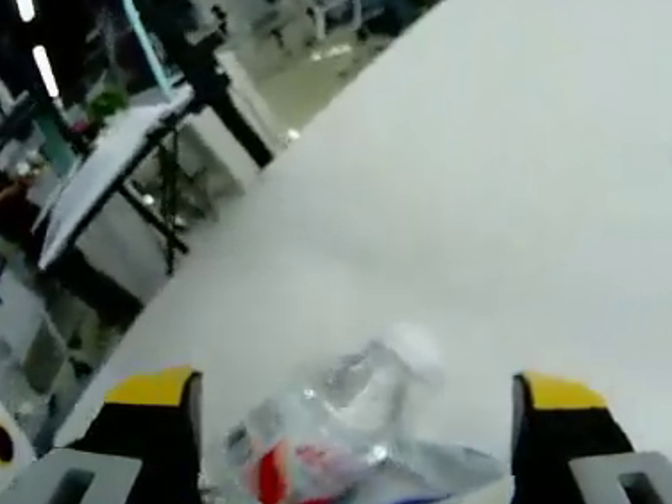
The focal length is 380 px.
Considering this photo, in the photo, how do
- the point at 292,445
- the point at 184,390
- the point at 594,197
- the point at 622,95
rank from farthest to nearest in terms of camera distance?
1. the point at 622,95
2. the point at 594,197
3. the point at 292,445
4. the point at 184,390

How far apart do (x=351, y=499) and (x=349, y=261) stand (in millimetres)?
182

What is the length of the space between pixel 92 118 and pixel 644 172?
2934 mm

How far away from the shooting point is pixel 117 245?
1530 millimetres

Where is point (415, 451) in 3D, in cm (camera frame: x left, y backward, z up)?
(-3.9, -17.1, -10.3)

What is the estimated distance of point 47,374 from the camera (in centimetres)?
117.7

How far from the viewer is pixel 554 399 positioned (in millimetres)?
82

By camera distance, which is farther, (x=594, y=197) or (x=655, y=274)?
(x=594, y=197)

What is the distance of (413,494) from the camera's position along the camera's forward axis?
15.5 centimetres

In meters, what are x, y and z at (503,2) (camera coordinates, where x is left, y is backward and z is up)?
(-0.280, -0.487, 0.412)

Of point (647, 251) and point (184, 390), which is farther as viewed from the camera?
point (647, 251)

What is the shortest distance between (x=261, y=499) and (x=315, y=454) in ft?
0.11

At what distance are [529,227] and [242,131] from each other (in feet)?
1.64

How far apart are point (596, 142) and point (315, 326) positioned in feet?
0.85

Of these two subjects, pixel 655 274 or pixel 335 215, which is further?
pixel 335 215

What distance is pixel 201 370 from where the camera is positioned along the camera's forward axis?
1.009ft

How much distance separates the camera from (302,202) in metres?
0.39

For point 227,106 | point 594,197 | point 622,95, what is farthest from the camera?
point 227,106

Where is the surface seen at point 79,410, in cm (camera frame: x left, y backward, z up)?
(32.2, -36.7, -20.9)

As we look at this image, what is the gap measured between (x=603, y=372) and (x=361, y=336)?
0.501ft

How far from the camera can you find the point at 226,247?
414mm

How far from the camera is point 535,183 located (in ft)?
0.81

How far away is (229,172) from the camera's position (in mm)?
1834
